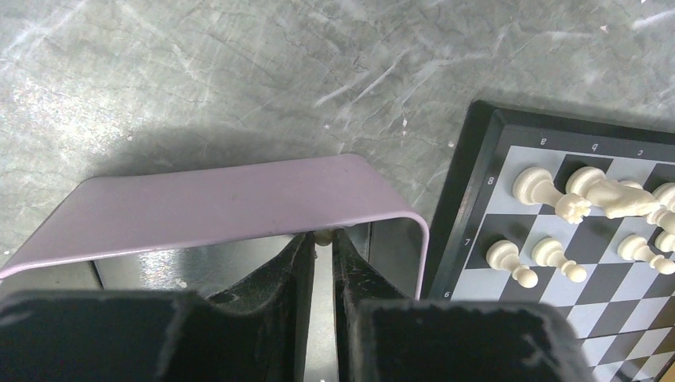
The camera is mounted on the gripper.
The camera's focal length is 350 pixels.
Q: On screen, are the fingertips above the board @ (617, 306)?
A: Yes.
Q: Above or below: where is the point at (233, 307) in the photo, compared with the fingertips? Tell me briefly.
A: The point at (233, 307) appears below the fingertips in the photo.
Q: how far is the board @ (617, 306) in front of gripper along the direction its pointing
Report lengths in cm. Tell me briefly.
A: Still 0.6 cm.
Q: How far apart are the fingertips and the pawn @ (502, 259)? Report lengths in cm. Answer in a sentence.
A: The pawn @ (502, 259) is 8.8 cm away.
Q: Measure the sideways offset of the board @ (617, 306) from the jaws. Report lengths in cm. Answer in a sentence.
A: I'd say 19.4 cm to the right.
